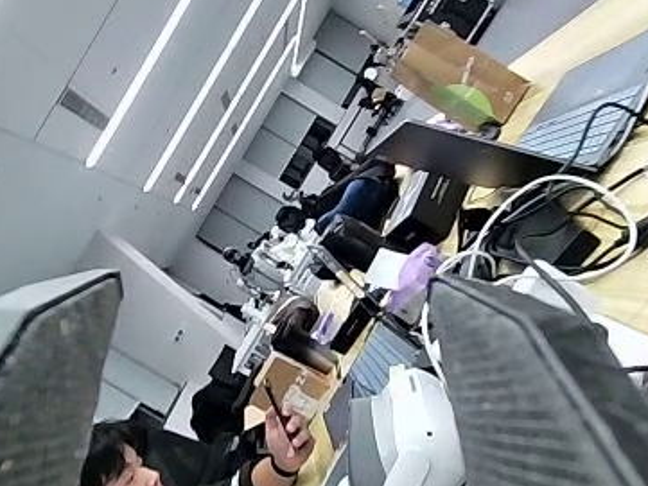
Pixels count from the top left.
depth check: the surface at <54, 418> vs the surface at <595, 81>, which is farther

The surface at <595, 81>.

Say the depth of the surface at <476, 289>. A rough figure will do.

Roughly 9 cm.

How far away from the viewer does the surface at <365, 347> sit? A rough figure will do.

Roughly 121 cm.

Estimate depth: the surface at <647, 318>. A rough figure will do.

Roughly 49 cm.

Depth order question: does the surface at <42, 386> come after the surface at <641, 296> going away from the camera?

No.

